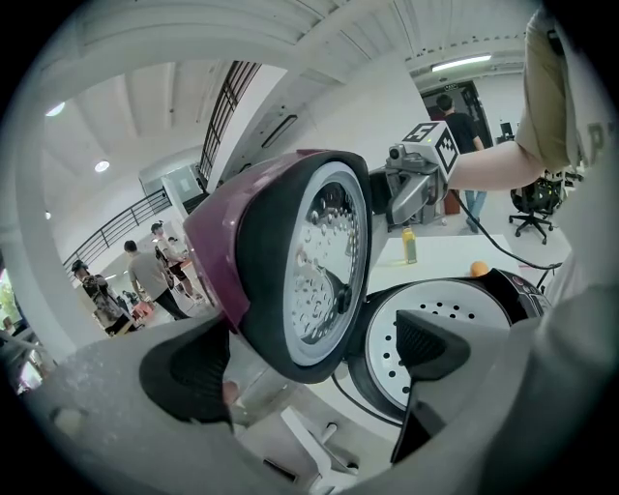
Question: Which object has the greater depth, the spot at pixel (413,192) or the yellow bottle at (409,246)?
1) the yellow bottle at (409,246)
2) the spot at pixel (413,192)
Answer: 1) the yellow bottle at (409,246)

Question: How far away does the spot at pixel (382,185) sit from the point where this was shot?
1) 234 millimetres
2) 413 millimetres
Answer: 1) 234 millimetres

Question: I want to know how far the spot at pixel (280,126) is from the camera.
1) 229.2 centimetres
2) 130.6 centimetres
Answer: 1) 229.2 centimetres

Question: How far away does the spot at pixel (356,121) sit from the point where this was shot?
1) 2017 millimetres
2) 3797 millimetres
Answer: 1) 2017 millimetres

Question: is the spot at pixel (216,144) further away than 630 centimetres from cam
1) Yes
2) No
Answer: 2) No

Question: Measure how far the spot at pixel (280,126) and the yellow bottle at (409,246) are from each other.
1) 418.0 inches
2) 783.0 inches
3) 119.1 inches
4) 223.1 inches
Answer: 3) 119.1 inches

